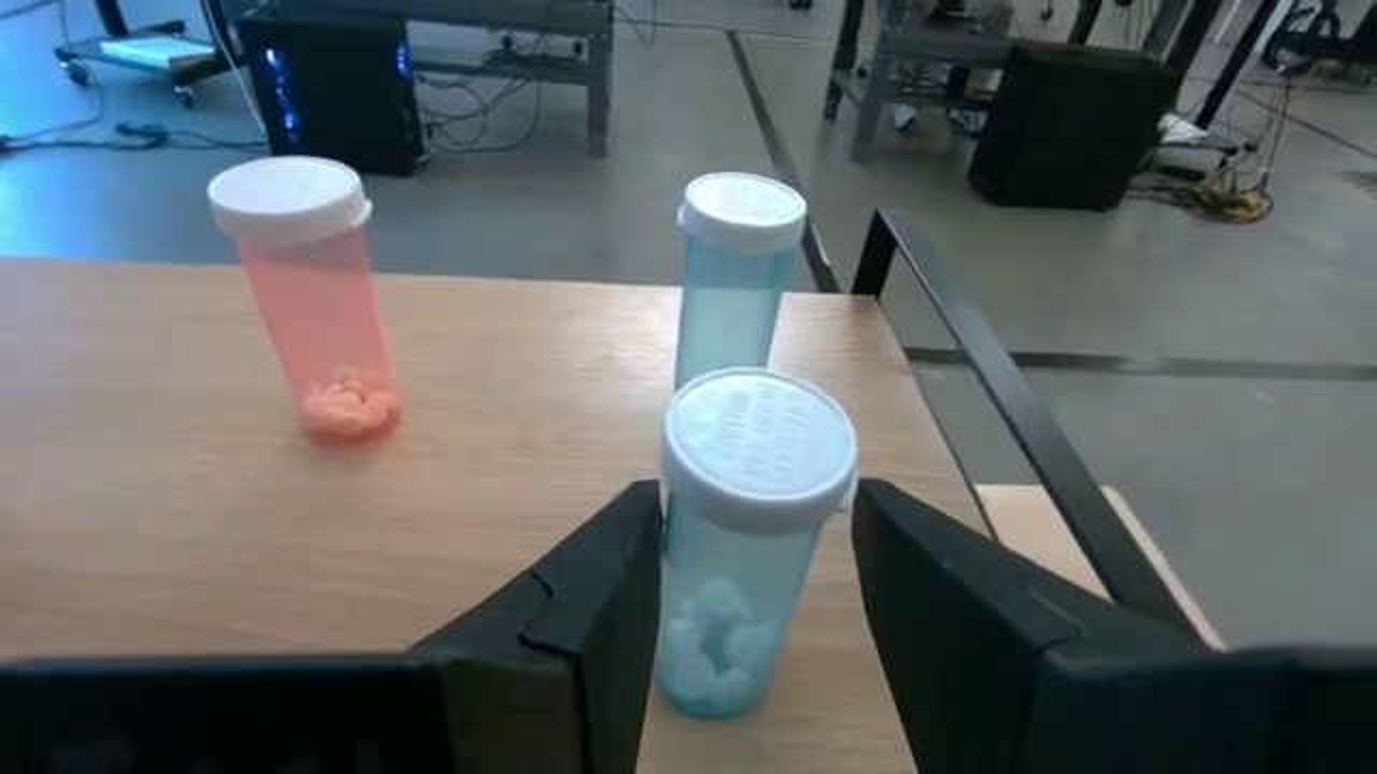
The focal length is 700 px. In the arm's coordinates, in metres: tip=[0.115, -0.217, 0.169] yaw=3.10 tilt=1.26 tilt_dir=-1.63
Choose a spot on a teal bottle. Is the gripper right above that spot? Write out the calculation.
Teal bottle: at (741, 536)
Where the gripper would land: (770, 507)
Error right in the picture ≈ -0.006 m
Error up in the picture ≈ -0.014 m
Picture right, in the arm's axes = (cos(yaw), sin(yaw)) = (cos(3.10), sin(3.10)) = (-0.999, 0.042)
Picture up, in the arm's axes = (-sin(yaw), cos(yaw)) = (-0.042, -0.999)
Move = error right × picture right + error up × picture up = -0.006 × (-0.999, 0.042) + (-0.014) × (-0.042, -0.999) = (0.007, 0.014) m
Goal = tip + move = (0.115, -0.217) + (0.007, 0.014) = (0.122, -0.203) m
Distance to move = √(0.007² + 0.014²) = 0.016 m
Lined up (within 0.02 m)? 0.016 < 0.02, so yes
